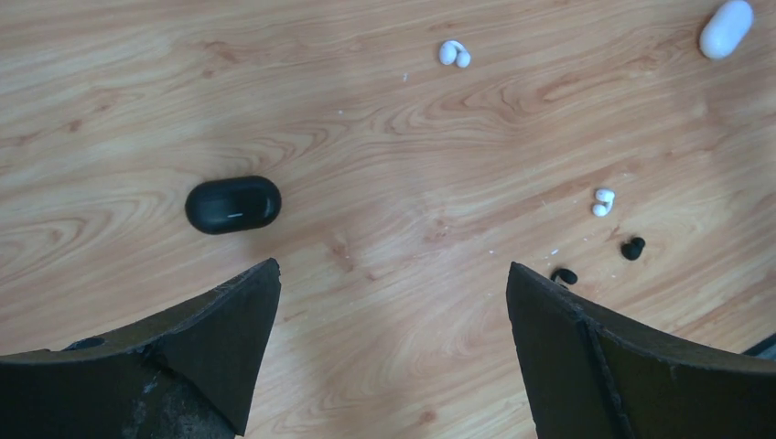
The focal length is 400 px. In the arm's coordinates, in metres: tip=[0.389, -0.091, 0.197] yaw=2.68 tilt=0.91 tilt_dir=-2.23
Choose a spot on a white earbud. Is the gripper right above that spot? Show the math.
White earbud: pixel (454, 52)
Where the gripper would land: (335, 243)
Offset right in the picture ≈ 0.097 m
Offset up in the picture ≈ 0.163 m
Picture right, in the arm's axes = (cos(yaw), sin(yaw)) = (cos(2.68), sin(2.68)) = (-0.895, 0.445)
Picture up, in the arm's axes = (-sin(yaw), cos(yaw)) = (-0.445, -0.895)
Move = offset right * picture right + offset up * picture up = 0.097 * (-0.895, 0.445) + 0.163 * (-0.445, -0.895) = (-0.159, -0.103) m
New position = tip + move = (0.389, -0.091) + (-0.159, -0.103) = (0.230, -0.194) m
Distance to move = sqrt((-0.159)^2 + (-0.103)^2) = 0.189 m
Lined up (within 0.02 m)? 0.189 >= 0.02, so no
